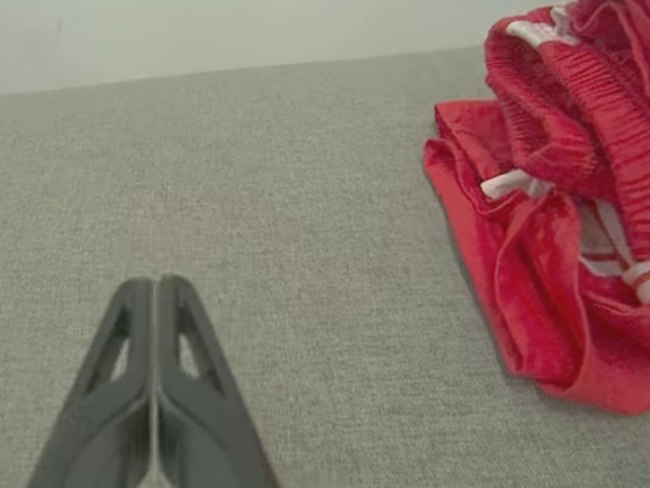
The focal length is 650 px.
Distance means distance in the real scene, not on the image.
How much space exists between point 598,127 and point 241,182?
0.143 metres

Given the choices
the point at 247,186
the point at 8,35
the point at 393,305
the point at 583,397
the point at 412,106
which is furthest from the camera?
the point at 8,35

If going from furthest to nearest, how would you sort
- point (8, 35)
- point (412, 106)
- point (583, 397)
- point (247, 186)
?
1. point (8, 35)
2. point (412, 106)
3. point (247, 186)
4. point (583, 397)

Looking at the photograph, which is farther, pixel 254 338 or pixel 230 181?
pixel 230 181

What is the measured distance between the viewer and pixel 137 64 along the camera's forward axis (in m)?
0.603

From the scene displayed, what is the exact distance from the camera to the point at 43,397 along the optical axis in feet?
0.650

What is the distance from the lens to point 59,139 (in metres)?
0.340

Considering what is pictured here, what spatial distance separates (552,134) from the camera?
23.2 cm

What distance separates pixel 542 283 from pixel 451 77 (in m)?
0.213

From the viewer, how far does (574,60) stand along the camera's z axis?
0.790 ft

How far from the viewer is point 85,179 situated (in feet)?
0.977

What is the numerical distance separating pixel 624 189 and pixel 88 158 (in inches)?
9.23

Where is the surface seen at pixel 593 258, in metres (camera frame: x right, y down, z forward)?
(0.091, 0.005, 0.249)

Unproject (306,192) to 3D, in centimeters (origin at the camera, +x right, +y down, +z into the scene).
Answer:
(-0.9, -2.3, 29.2)

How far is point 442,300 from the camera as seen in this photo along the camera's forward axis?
24.4 cm

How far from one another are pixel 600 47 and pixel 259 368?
161 mm

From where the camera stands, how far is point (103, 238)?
0.259 metres

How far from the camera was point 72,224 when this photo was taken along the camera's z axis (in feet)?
0.877

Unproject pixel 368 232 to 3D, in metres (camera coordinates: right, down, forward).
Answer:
(0.016, -0.005, 0.272)

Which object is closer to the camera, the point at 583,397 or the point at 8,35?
the point at 583,397

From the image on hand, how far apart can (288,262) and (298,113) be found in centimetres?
13.6

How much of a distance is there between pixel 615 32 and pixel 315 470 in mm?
175

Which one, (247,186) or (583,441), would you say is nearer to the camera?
(583,441)
